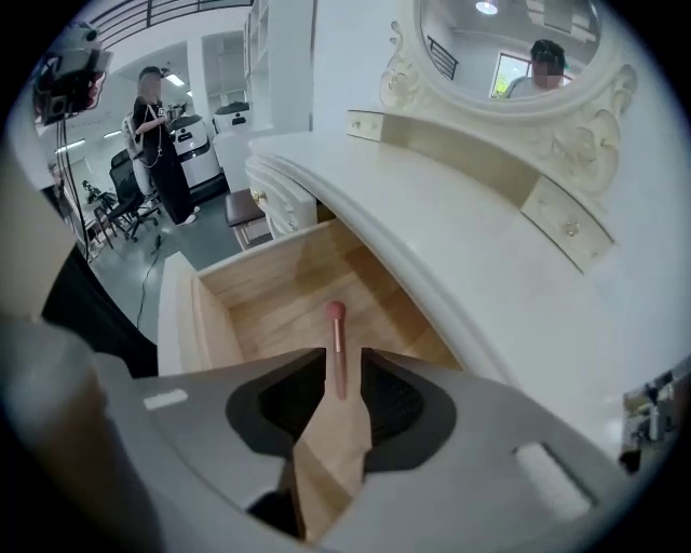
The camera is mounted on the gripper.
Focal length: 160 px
- How far is the surface at (x=297, y=372) from me, looking through this camera?
[A] 70 mm [B] 42 mm [C] 117 mm
- A
- What distance is there between the surface at (x=303, y=371) and the surface at (x=387, y=405)?
[A] 102 mm [B] 46 mm
- B
- Tell me how far into the scene the surface at (x=325, y=162) sits, measured from the camera.
[A] 241 mm [B] 139 mm
- A
- How much farther from the viewer is the surface at (x=323, y=291) than the surface at (x=303, y=371)?
[A] 151 mm [B] 230 mm
- A
- How far would I have to move to get from the surface at (x=297, y=372) to the surface at (x=385, y=241) in a straight line?
[A] 110 mm [B] 23 mm [C] 50 mm
- A
